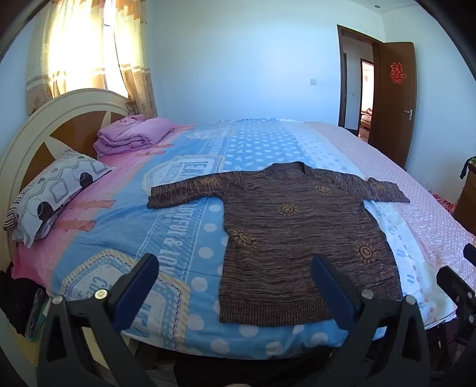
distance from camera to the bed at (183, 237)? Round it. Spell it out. thirty-five centimetres
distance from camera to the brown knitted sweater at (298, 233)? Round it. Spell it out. thirty-four centimetres
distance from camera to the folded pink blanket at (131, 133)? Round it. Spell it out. eighty-nine centimetres
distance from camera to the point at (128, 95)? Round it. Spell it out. one hundred nine centimetres
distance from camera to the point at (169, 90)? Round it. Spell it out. one hundred eighty-one centimetres
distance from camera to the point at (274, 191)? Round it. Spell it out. forty-eight centimetres
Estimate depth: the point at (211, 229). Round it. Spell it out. thirty-seven centimetres
